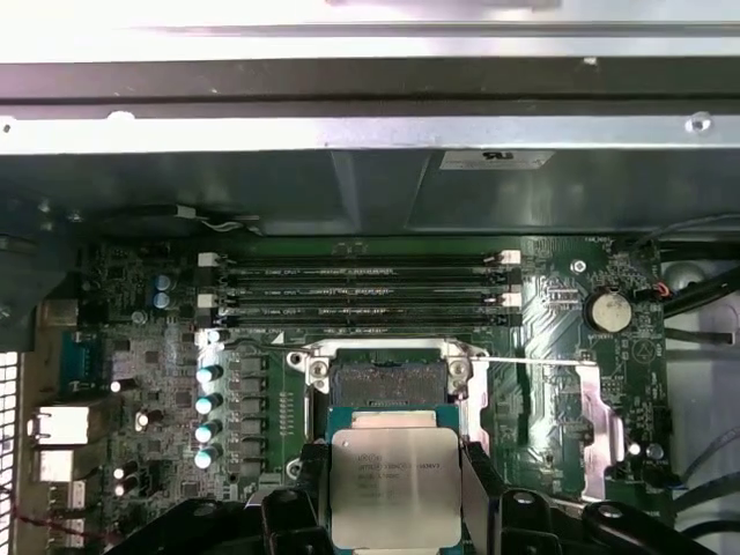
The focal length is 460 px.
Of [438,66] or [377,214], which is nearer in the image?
[438,66]

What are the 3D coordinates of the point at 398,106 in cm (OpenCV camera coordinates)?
(0.6, -3.5, 9.0)

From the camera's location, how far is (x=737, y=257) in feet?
0.82

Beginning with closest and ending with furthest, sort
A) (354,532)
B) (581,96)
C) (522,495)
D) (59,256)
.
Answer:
(581,96) → (522,495) → (354,532) → (59,256)

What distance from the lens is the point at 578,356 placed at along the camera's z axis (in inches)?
9.22

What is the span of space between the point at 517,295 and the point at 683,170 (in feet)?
0.30

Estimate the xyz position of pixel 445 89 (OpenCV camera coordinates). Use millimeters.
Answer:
(15, -38, 90)

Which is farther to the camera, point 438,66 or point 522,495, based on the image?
point 522,495

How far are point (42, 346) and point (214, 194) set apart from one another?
120 mm

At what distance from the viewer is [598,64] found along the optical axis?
0.293 ft

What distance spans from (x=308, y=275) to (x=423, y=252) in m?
0.06

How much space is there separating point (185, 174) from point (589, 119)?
0.384 feet

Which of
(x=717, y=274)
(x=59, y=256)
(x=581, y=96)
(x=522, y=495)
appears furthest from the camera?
(x=717, y=274)

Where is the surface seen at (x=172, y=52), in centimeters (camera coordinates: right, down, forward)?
(-4.0, -4.7, 9.2)

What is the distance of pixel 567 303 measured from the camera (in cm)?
23.6

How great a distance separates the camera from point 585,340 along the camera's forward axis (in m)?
0.23

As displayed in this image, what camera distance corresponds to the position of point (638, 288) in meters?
0.24

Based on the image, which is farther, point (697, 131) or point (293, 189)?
point (293, 189)

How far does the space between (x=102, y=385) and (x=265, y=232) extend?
0.11 metres

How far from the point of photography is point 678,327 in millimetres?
250

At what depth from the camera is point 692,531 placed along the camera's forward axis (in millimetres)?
233

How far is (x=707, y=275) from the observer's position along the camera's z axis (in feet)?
0.82

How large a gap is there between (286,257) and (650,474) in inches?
8.46
